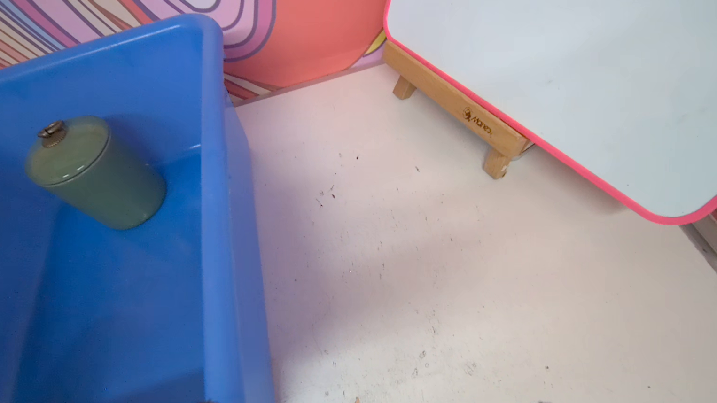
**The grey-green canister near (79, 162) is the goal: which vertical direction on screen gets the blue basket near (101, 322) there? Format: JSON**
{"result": "up"}

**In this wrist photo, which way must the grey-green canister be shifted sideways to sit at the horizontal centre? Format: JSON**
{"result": "right"}

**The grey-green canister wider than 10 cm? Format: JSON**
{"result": false}

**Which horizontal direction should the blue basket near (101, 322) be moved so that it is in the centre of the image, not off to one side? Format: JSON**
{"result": "right"}

